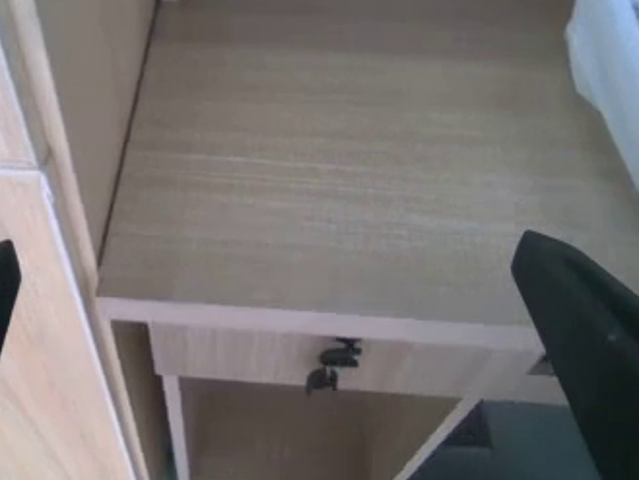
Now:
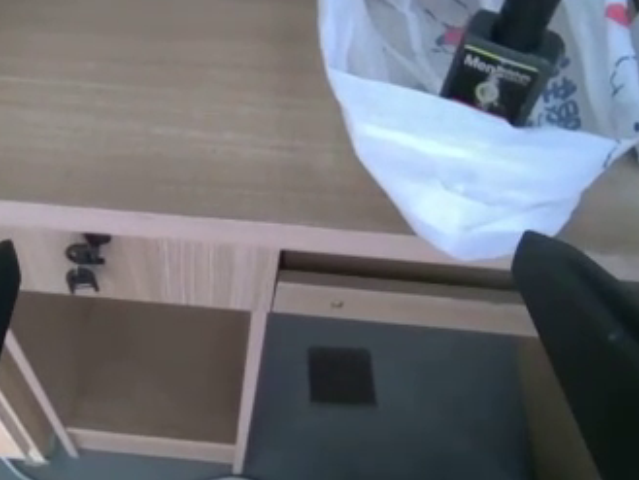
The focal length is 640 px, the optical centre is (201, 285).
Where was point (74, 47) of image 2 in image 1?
[295, 120]
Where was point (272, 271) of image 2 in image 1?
[526, 367]
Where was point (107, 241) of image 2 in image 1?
[357, 344]
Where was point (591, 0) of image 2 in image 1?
out of view
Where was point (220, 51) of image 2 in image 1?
[453, 123]
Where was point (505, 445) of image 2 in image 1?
out of view
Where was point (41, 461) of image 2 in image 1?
out of view
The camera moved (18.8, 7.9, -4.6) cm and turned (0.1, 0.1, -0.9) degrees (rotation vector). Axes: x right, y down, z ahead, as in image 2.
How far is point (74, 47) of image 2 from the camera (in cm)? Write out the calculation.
Same point in image 1: (295, 120)
Lens distortion: small
Without the rotation = (295, 120) rotated by (-0.1, -0.1, 0.9) degrees = (296, 123)
Shift in x = 296 - 74 = 222 px
Pixels from centre = 296 - 201 = 95 px
Depth = (focal length * move right - pixels from centre * move ahead) / shift = (640 * 18.8 - 95 * (-4.6)) / 222 = (12032 - (-437)) / 222 = 12469 / 222 = 56.2 cm
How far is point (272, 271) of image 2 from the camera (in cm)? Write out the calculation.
Same point in image 1: (526, 367)
Lens distortion: small
Without the rotation = (526, 367) rotated by (-0.1, -0.1, 0.9) degrees = (523, 373)
Shift in x = 523 - 272 = 251 px
Pixels from centre = 523 - 201 = 322 px
Depth = (focal length * move right - pixels from centre * move ahead) / shift = (640 * 18.8 - 322 * (-4.6)) / 251 = (12032 - (-1481.2)) / 251 = 13513.2 / 251 = 53.8 cm
